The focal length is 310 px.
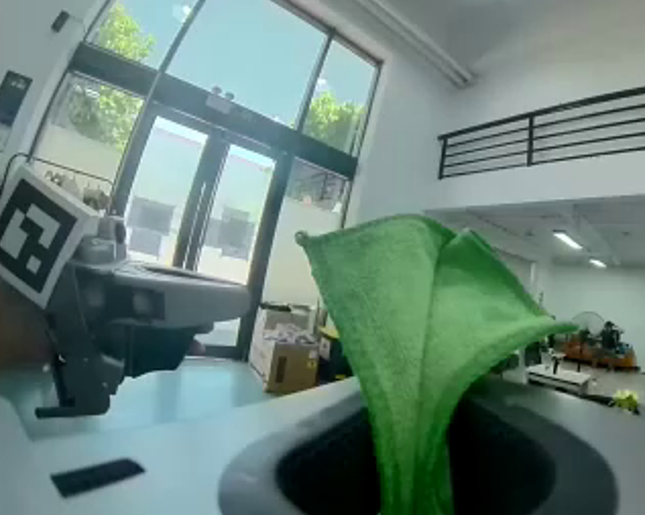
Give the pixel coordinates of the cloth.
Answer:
[426,340]

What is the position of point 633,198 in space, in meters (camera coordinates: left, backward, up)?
(-2.839, -1.833, 0.503)

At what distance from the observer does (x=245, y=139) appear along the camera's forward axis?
10.955 ft

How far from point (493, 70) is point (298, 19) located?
297.9cm

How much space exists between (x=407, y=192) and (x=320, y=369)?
2570 mm

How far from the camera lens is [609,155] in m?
2.006

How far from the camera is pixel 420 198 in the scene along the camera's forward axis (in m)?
4.202

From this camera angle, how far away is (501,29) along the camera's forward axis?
345.2 cm

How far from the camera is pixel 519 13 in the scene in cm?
314.8

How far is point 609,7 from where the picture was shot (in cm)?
196.5

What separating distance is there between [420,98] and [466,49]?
55.73 inches

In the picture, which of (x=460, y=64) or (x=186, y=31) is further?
(x=460, y=64)

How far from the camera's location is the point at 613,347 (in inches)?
178.94

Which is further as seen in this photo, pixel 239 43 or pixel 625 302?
pixel 625 302

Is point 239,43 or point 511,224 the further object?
point 511,224

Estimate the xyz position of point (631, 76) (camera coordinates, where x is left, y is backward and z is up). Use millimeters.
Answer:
(-3299, -1871, 2040)

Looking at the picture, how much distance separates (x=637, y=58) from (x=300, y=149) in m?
4.250

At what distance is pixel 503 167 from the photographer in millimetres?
3217
